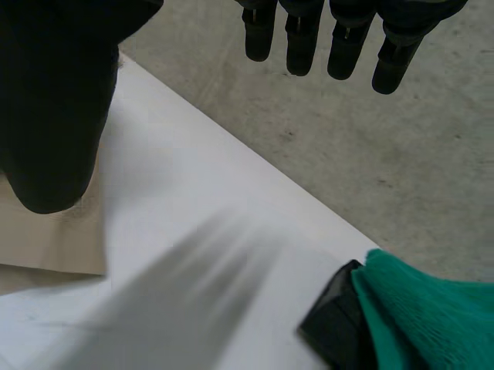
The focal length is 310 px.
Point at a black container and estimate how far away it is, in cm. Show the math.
Location: (332, 327)
Edges: (300, 324), (364, 314)
Size in pixels = √((364 − 300)² + (324 − 314)²) = 65 px
Physical size ≈ 5.8 cm
Depth = focal length × physical size ÷ size in pixels = 310 × 5.8 ÷ 65 = 27.7 cm
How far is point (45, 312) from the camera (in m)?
0.200
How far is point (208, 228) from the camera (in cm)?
35.9
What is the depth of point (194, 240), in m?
0.332
